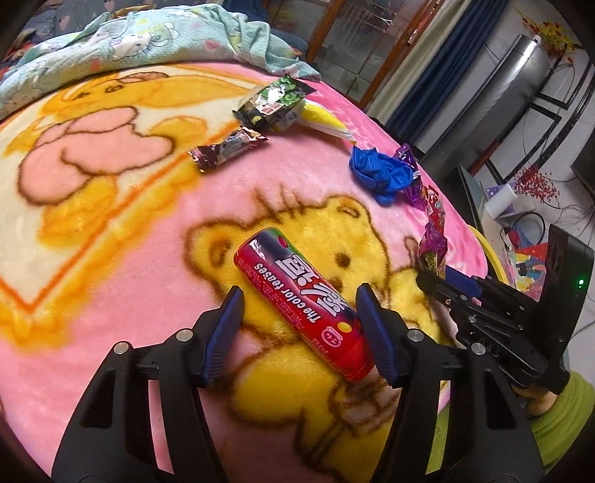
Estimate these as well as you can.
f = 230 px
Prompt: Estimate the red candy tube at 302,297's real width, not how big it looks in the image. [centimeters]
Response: 2.8 centimeters.

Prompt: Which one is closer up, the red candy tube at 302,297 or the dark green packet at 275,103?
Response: The red candy tube.

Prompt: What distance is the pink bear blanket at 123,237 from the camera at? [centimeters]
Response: 10.9 centimeters.

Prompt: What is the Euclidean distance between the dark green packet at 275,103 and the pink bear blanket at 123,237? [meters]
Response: 0.185 meters.

